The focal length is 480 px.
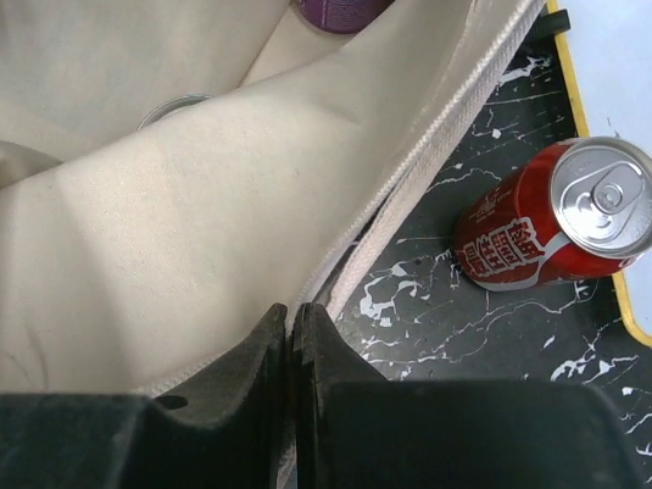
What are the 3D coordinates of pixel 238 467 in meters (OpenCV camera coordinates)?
(-0.012, 0.029, 0.062)

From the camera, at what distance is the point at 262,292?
192 millimetres

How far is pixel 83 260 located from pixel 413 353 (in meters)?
0.197

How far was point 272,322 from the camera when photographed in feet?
0.393

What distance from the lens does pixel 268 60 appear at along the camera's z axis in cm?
31.2

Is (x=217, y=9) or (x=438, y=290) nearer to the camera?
(x=217, y=9)

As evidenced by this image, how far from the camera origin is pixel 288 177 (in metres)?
0.187

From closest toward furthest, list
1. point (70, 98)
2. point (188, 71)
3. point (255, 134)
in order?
point (255, 134) → point (70, 98) → point (188, 71)

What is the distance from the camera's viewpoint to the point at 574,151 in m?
0.210

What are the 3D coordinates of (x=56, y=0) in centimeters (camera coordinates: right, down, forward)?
(-11.3, -10.2, 20.0)

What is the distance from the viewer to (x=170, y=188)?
7.72 inches

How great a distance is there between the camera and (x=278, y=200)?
0.619 ft

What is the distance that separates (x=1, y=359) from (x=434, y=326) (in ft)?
0.774

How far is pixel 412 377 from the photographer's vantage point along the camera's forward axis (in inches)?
11.77

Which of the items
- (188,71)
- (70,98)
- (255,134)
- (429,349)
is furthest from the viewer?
(429,349)

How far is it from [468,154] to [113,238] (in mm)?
231

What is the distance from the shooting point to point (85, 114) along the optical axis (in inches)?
9.09

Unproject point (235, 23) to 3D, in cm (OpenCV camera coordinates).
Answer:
(-5.3, -13.0, 28.5)

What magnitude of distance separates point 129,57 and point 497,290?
0.832 ft

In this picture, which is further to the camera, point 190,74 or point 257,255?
point 190,74

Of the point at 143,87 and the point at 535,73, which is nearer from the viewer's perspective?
the point at 143,87

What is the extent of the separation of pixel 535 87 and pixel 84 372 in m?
0.329
